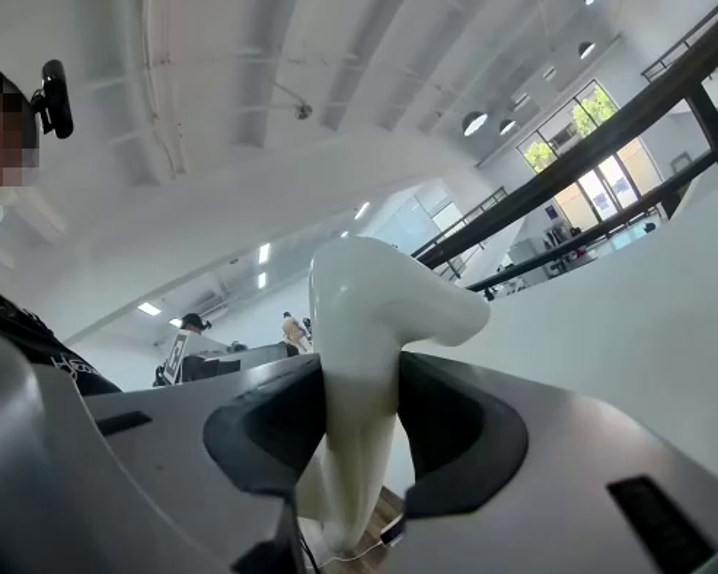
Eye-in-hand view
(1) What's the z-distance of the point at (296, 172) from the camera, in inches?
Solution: 122.8in
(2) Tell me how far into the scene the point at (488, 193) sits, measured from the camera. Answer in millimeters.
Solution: 5736mm
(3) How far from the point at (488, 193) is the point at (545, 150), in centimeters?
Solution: 219.9cm
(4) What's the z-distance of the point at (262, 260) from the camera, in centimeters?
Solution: 543.0cm
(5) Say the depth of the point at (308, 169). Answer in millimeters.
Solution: 3225mm
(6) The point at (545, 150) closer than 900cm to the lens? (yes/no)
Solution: Yes
